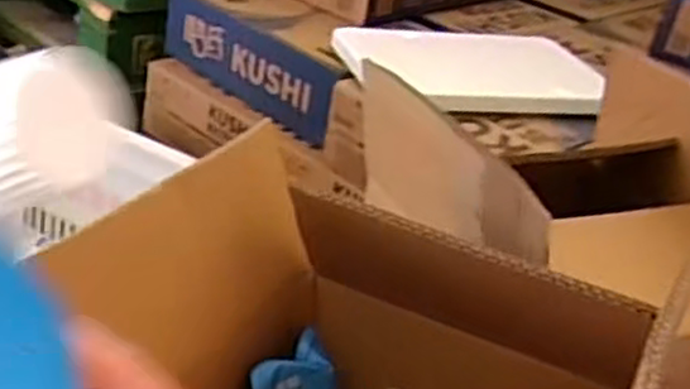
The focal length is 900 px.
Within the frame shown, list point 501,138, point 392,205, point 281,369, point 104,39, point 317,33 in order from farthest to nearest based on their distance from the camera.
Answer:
point 104,39 → point 317,33 → point 501,138 → point 392,205 → point 281,369

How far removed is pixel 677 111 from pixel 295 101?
56.4 centimetres

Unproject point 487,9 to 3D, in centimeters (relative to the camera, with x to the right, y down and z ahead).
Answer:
(22.4, -29.5, 146.2)

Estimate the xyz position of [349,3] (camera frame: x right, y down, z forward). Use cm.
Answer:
(0.6, -27.9, 131.6)

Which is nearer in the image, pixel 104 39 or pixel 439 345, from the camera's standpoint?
pixel 439 345

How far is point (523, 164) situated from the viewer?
0.938 meters

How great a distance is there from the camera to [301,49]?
118.8 centimetres

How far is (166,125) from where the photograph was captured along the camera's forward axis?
1379 millimetres

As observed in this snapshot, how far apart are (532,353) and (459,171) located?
5.28 inches

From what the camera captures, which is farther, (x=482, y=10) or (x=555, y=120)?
(x=482, y=10)

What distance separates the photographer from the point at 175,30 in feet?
4.509

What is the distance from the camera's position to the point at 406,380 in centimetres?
66.5

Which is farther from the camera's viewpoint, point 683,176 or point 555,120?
point 555,120

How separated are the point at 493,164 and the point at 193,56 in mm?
839

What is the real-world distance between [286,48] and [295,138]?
0.122 m

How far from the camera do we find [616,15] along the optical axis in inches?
60.82

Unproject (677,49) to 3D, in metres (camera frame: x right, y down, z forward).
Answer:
(0.482, -0.211, 1.367)

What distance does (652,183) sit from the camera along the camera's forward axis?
0.825 metres

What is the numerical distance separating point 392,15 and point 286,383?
32.48 inches

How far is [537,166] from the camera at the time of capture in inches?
36.96

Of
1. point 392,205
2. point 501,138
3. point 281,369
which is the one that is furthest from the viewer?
point 501,138

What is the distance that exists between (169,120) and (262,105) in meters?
0.185

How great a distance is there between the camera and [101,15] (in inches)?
55.98
